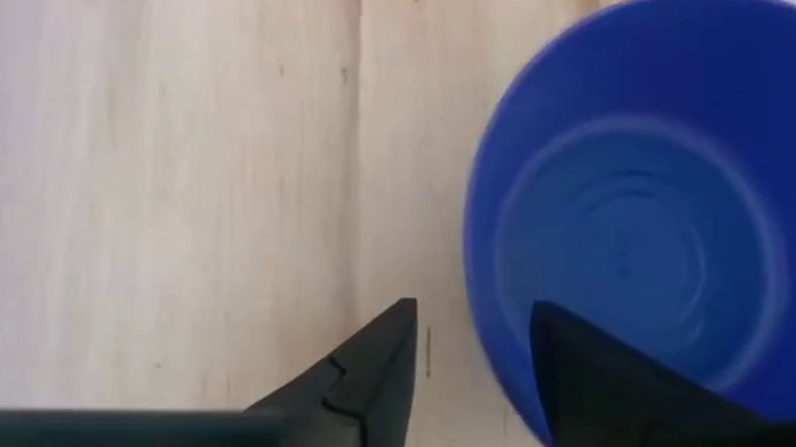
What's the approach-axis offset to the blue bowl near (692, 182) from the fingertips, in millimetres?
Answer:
Approx. 36 mm.
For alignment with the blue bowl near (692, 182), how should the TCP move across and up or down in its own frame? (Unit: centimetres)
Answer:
Move 6.2 cm to the right and 2.2 cm up.
